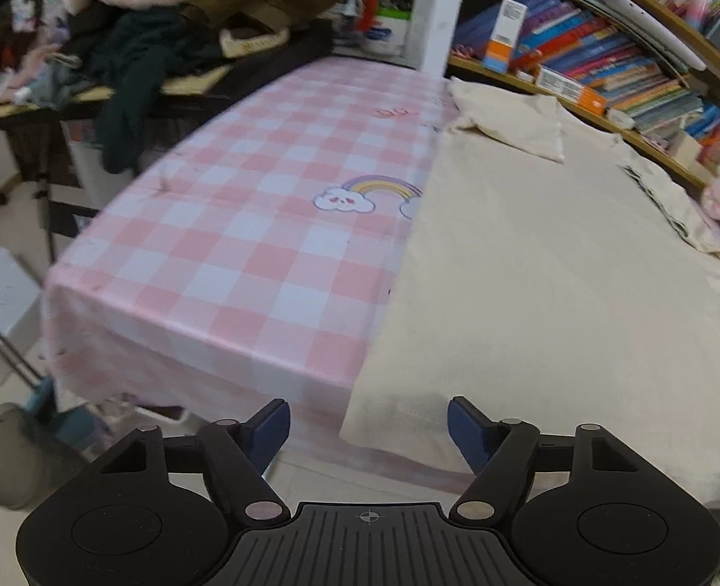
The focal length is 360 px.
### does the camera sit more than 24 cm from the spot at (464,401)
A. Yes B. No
B. No

